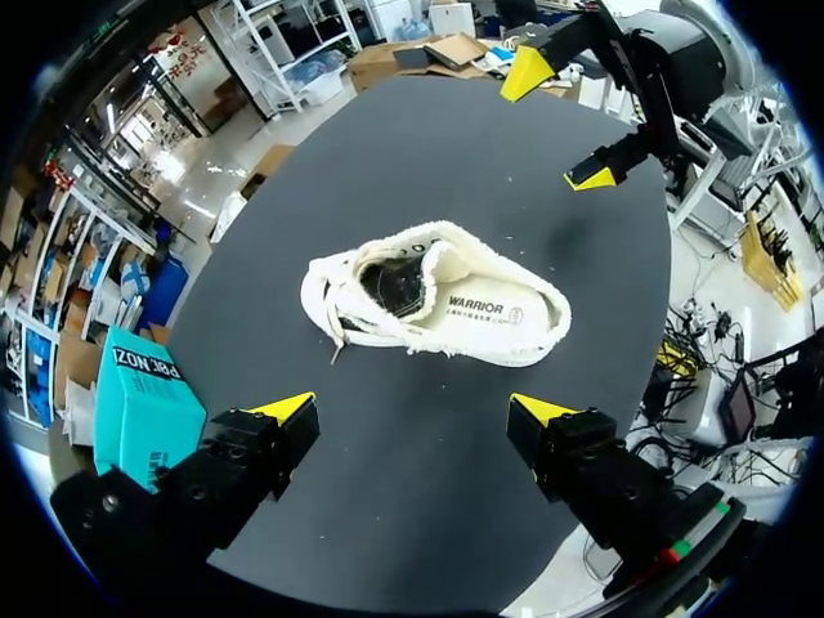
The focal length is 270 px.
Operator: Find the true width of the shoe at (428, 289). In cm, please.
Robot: Somewhere near 9.2 centimetres.
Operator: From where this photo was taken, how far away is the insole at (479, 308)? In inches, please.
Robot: It's 9.7 inches away.
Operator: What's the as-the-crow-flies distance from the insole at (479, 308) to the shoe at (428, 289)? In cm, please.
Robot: Just about 9.0 centimetres.
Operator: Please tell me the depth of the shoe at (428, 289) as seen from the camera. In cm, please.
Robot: Somewhere near 17.4 centimetres.
